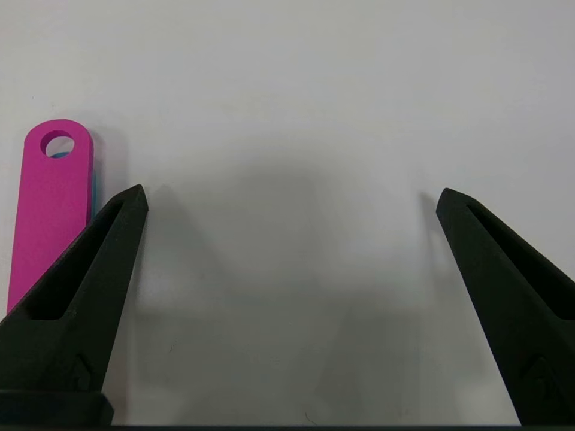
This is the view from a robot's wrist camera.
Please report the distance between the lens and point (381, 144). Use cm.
13.7 centimeters
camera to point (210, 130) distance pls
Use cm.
12.7 centimeters
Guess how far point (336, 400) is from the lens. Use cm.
10.6 centimeters
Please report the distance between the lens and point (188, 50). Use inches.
5.3 inches
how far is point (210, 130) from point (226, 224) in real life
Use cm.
3.3 centimeters
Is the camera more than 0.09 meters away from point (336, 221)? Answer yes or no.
Yes
